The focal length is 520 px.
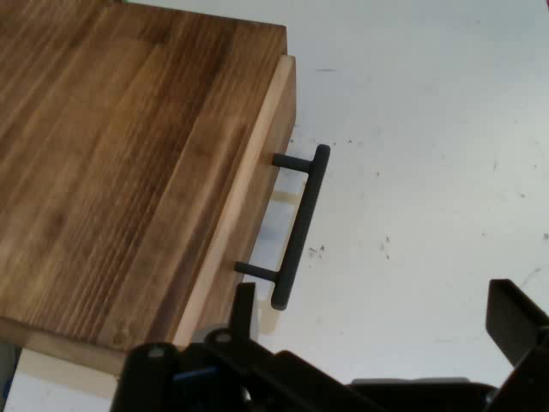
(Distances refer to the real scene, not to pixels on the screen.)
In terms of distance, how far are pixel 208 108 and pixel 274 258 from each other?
174 millimetres

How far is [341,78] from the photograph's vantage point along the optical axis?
2.217 feet

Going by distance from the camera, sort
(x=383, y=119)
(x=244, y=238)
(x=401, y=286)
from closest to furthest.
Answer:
(x=244, y=238)
(x=401, y=286)
(x=383, y=119)

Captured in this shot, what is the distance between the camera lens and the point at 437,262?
0.537 meters

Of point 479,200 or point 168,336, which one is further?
point 479,200

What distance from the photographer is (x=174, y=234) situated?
416mm

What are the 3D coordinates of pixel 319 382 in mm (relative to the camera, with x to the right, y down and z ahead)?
(9, 36, 105)

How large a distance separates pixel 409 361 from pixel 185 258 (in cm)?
23.5

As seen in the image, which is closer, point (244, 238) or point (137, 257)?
point (137, 257)

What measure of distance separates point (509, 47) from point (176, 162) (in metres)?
0.488

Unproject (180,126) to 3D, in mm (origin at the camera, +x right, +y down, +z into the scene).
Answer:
(-85, -71, 470)

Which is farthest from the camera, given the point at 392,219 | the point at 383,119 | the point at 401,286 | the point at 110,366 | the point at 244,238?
the point at 383,119

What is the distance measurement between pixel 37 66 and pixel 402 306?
431 millimetres

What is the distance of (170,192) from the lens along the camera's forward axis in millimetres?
435

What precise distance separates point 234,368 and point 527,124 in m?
0.606

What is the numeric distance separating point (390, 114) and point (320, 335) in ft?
0.953

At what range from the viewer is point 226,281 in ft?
1.496

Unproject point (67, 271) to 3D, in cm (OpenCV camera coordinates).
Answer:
(-16.1, 5.1, 40.5)

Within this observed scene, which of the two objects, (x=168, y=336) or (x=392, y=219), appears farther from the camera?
(x=392, y=219)

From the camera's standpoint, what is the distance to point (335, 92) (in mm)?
664

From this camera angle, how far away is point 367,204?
1.891 feet

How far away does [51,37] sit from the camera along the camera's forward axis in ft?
1.758

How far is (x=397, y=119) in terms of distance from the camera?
2.085ft
